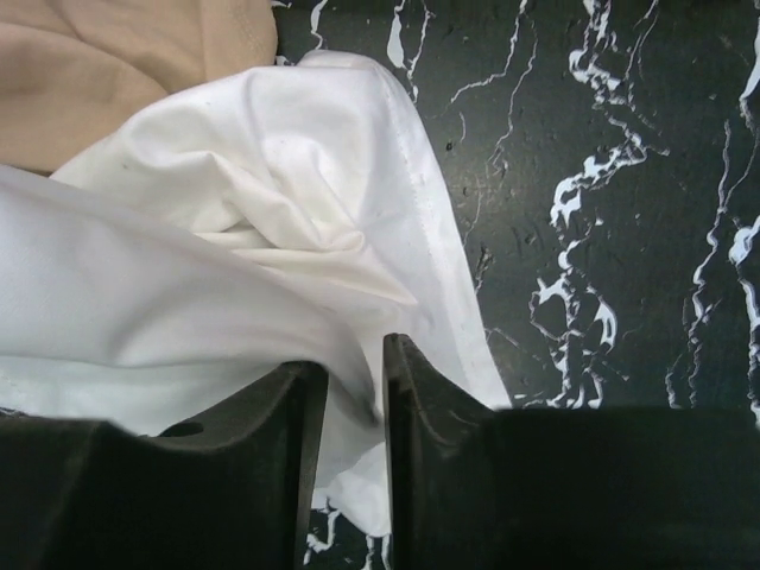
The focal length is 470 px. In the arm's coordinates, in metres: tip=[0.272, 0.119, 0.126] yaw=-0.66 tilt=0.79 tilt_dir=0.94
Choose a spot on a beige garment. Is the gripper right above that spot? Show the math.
Beige garment: pixel (83, 62)
Where the gripper would land: (364, 311)
Offset right in the image ≈ -0.110 m
Offset up in the image ≈ 0.102 m
Image right, in the arm's axes = (cos(yaw), sin(yaw)) = (cos(-0.66), sin(-0.66)) = (0.790, -0.613)
Image up, in the arm's axes = (-sin(yaw), cos(yaw)) = (0.613, 0.790)
Move = offset right × image right + offset up × image up = -0.110 × (0.790, -0.613) + 0.102 × (0.613, 0.790) = (-0.024, 0.148) m
Target = tip + move = (0.272, 0.119) + (-0.024, 0.148) = (0.248, 0.267) m
Distance to move = √((-0.024)² + 0.148²) = 0.150 m
Lined up (within 0.02 m)? 0.150 ≥ 0.02, so no
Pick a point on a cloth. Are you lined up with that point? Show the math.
Cloth: pixel (302, 171)
Where the gripper would land: (364, 311)
Offset right in the image ≈ -0.030 m
Offset up in the image ≈ 0.067 m
Image right, in the arm's axes = (cos(yaw), sin(yaw)) = (cos(-0.66), sin(-0.66)) = (0.790, -0.613)
Image up, in the arm's axes = (-sin(yaw), cos(yaw)) = (0.613, 0.790)
Move = offset right × image right + offset up × image up = -0.030 × (0.790, -0.613) + 0.067 × (0.613, 0.790) = (0.017, 0.071) m
Target = tip + move = (0.272, 0.119) + (0.017, 0.071) = (0.289, 0.190) m
Distance to move = √(0.017² + 0.071²) = 0.073 m
Lined up (within 0.02 m)? 0.073 ≥ 0.02, so no
